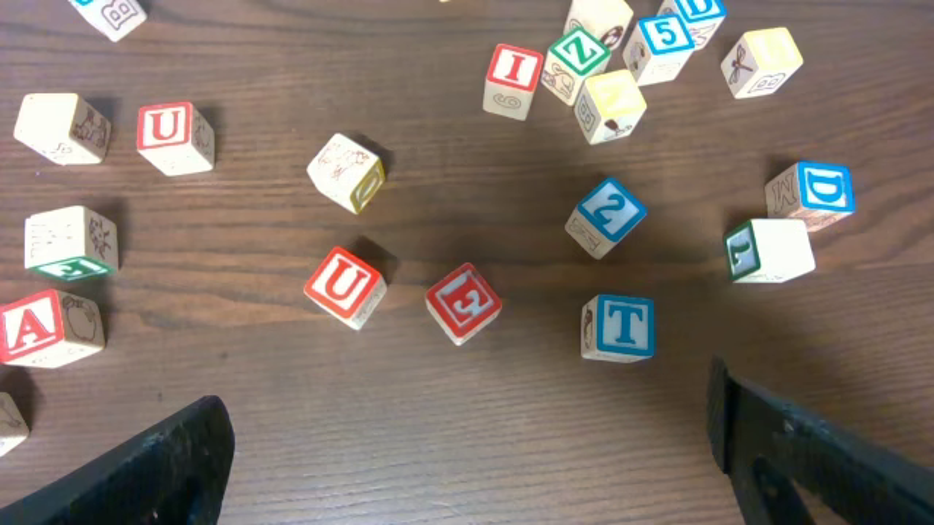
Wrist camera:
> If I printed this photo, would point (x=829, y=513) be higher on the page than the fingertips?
No.
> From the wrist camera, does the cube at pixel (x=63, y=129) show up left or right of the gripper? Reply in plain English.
I'm going with left.
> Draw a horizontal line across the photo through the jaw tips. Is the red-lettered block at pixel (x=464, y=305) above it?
Yes.
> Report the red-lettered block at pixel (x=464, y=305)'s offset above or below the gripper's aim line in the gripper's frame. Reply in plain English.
Move the gripper 5.1cm down.
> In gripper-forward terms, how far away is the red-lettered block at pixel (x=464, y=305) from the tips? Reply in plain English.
About 13.9cm along the axis.
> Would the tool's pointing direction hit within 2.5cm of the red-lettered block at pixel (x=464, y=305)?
No.
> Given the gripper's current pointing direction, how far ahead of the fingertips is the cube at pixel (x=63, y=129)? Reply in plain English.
About 20.2cm.
